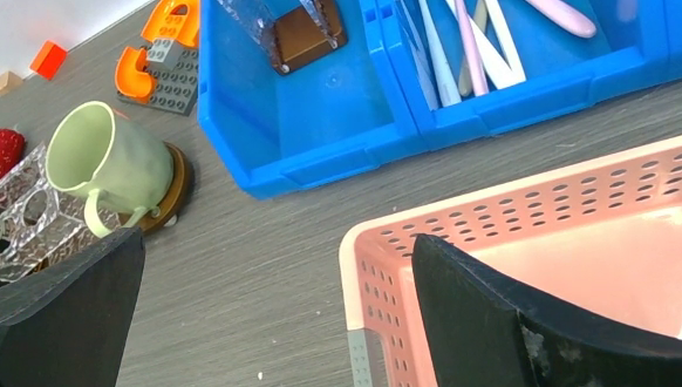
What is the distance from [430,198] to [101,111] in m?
0.301

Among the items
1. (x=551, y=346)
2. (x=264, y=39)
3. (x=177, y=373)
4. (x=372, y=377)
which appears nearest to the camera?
(x=551, y=346)

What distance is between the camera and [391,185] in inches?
16.66

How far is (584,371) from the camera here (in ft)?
0.228

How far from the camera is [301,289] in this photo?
0.421m

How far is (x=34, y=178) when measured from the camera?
45.6 cm

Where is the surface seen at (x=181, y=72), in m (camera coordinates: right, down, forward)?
(-0.186, -0.140, 0.568)

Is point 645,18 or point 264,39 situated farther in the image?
point 264,39

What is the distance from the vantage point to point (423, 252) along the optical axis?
0.144 m

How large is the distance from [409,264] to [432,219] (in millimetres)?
72

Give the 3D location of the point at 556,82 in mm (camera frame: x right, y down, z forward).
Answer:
(137, -71, 341)

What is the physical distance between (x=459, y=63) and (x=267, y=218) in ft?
0.695

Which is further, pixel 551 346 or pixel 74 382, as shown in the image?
pixel 74 382

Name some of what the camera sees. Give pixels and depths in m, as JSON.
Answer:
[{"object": "pink basket", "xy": [488, 211], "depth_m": 0.320}]

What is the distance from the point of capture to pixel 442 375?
0.128 meters

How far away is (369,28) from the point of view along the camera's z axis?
1.124 feet

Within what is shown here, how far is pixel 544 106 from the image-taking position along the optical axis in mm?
357

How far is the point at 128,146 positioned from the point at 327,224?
0.614ft
